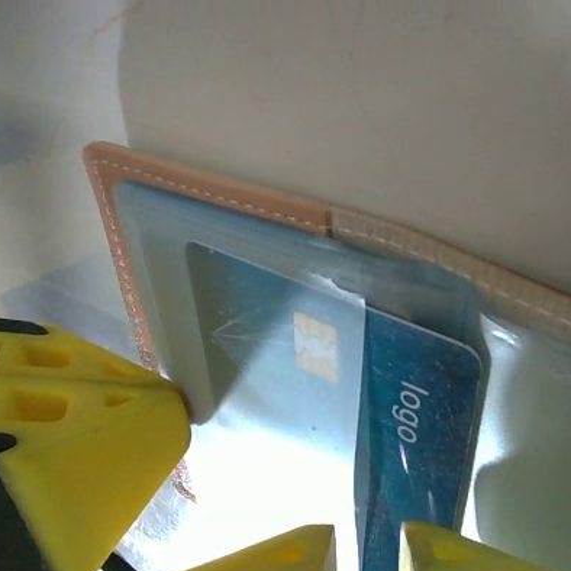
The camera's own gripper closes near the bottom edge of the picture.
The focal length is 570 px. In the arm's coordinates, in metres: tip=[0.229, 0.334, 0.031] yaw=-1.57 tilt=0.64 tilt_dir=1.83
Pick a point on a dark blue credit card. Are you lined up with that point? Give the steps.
Dark blue credit card: pixel (419, 405)
Where the gripper would land, going straight down: (402, 511)
Offset right in the image ~ 0.001 m
Offset up in the image ~ 0.024 m
Image right, in the arm's axes = (cos(yaw), sin(yaw)) = (cos(-1.57), sin(-1.57)) = (0.001, -1.000)
Image up, in the arm's axes = (-sin(yaw), cos(yaw)) = (1.000, 0.001)
Move = offset right * image right + offset up * image up = 0.001 * (0.001, -1.000) + 0.024 * (1.000, 0.001) = (0.024, -0.001) m
Target = tip + move = (0.229, 0.334) + (0.024, -0.001) = (0.253, 0.333) m
Length of the move = sqrt(0.024**2 + (-0.001)**2) = 0.024 m
Lined up (within 0.02 m)? 0.024 >= 0.02, so no
